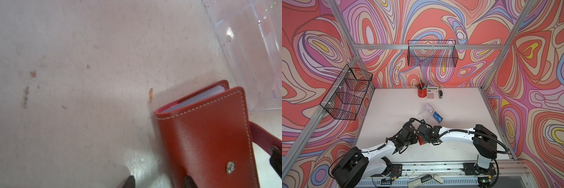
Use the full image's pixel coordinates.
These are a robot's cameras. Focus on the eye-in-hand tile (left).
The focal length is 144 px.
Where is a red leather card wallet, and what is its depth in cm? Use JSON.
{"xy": [208, 144], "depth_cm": 10.0}
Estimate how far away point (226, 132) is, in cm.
10.4
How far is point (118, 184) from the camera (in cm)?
9.3
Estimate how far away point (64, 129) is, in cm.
7.9
